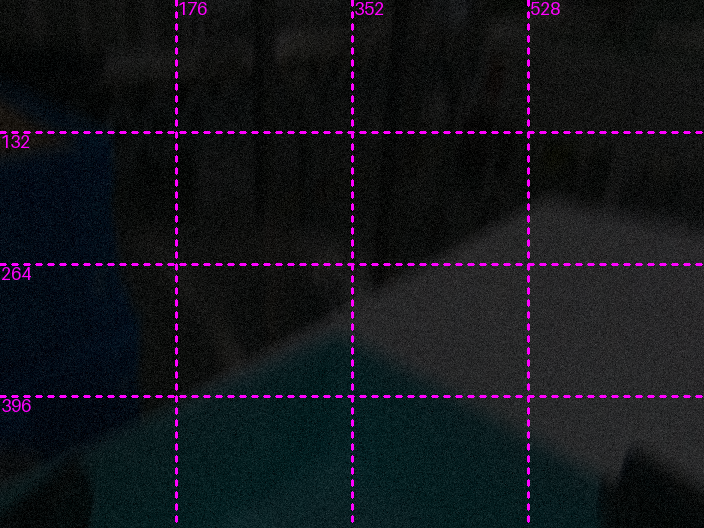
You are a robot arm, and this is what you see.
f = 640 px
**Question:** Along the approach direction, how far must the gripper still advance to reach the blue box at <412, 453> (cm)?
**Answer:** approximately 23.0 cm

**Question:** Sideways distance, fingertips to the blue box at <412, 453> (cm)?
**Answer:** right: 6.3 cm

